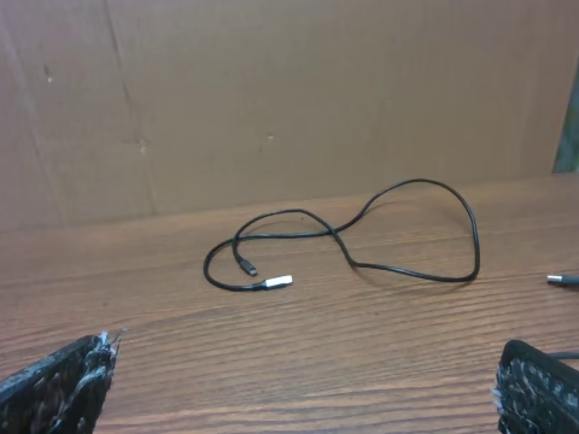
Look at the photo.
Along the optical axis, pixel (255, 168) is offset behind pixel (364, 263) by 6.8 inches.
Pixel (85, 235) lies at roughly 23.5 inches from the camera.
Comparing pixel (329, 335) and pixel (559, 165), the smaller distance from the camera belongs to pixel (329, 335).
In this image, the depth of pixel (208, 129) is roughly 23.1 inches.
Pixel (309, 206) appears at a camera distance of 23.9 inches.
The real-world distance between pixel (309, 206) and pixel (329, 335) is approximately 11.1 inches.
